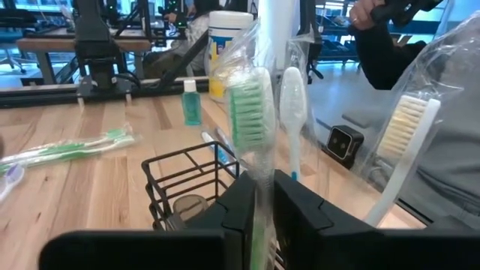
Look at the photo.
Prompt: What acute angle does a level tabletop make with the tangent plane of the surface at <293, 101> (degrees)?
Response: Roughly 72 deg.

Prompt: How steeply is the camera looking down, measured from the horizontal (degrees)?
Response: Roughly 27 deg.

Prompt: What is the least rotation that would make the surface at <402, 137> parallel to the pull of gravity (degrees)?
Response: Roughly 18 deg.

